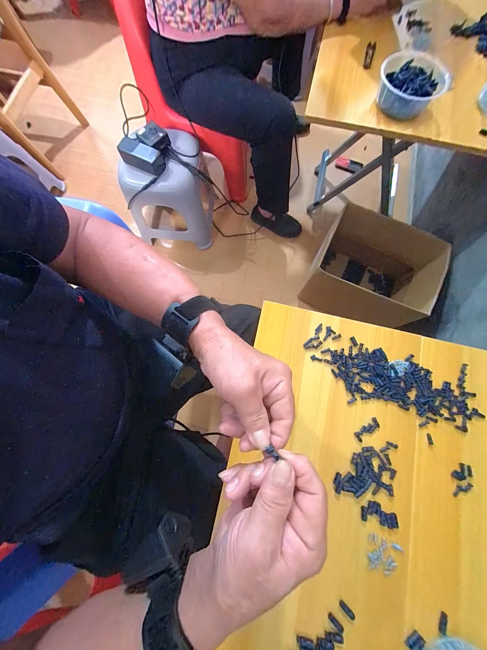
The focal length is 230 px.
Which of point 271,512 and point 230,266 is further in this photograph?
point 230,266

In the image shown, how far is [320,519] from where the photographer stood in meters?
0.172

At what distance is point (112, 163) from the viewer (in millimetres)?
1247

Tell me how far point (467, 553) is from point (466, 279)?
2.262ft

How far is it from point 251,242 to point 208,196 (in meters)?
0.307

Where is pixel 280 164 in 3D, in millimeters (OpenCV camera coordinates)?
(140, -607, 872)

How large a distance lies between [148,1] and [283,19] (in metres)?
0.378

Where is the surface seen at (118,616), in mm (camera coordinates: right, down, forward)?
(-108, 251, 198)

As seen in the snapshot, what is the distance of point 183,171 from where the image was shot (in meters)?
0.773

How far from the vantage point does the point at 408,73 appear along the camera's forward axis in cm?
53.3

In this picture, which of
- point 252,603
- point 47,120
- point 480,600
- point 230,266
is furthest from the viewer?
point 47,120

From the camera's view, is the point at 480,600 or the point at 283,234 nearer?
the point at 480,600

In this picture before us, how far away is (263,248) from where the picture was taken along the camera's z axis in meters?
1.048

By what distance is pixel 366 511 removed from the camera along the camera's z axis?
352 mm

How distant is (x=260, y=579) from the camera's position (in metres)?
0.156

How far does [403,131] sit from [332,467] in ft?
2.441

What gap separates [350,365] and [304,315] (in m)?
0.118

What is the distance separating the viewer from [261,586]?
15.6 cm

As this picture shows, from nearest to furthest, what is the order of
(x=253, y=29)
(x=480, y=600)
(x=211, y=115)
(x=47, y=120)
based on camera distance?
(x=480, y=600), (x=253, y=29), (x=211, y=115), (x=47, y=120)

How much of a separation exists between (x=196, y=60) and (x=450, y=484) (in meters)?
1.174

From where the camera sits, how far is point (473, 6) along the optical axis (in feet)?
2.056

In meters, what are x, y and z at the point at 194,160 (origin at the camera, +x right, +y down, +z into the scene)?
(-0.167, -0.565, 0.796)

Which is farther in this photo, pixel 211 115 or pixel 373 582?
pixel 211 115
